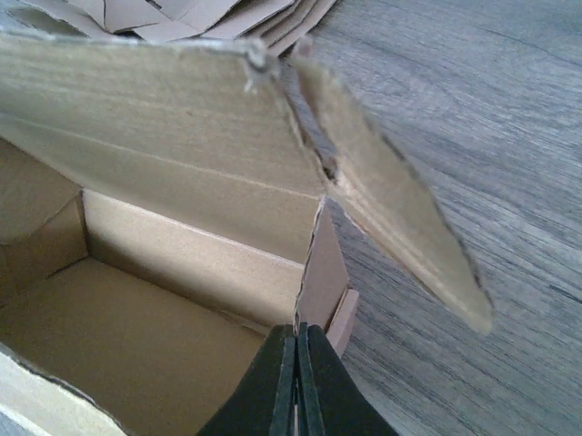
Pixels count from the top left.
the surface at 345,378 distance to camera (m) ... 0.063
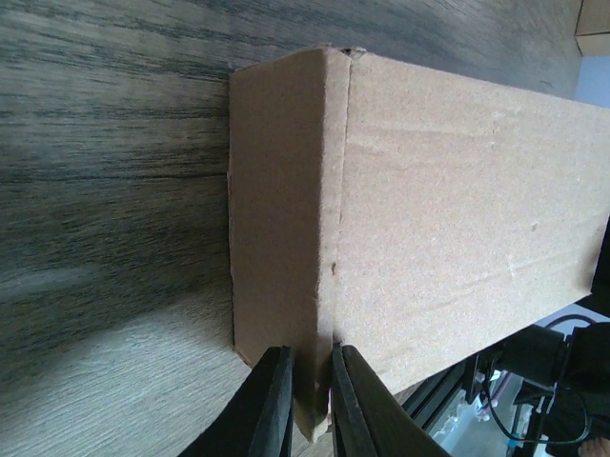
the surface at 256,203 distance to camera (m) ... 0.101
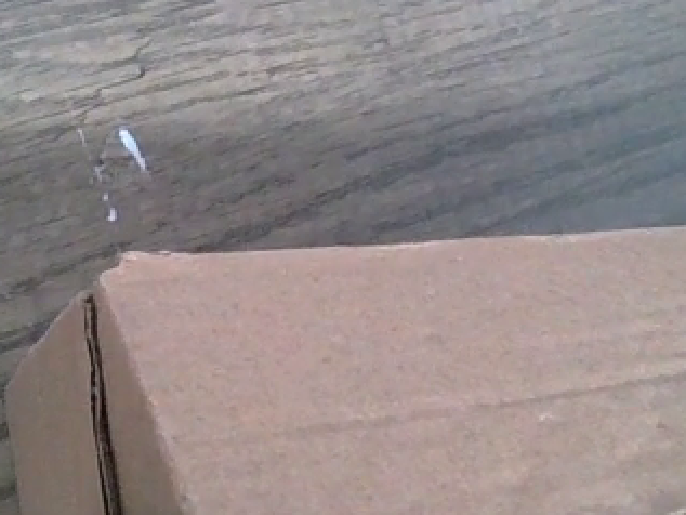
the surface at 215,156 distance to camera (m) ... 0.209
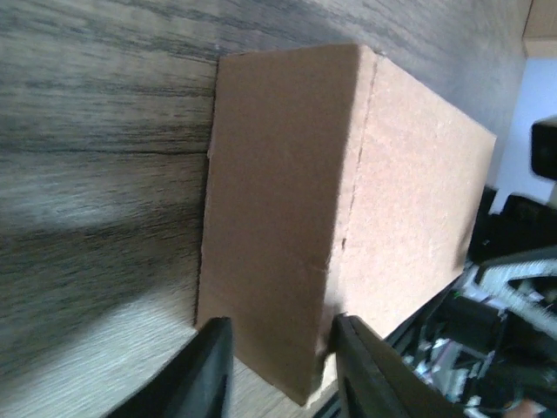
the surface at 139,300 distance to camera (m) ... 0.103
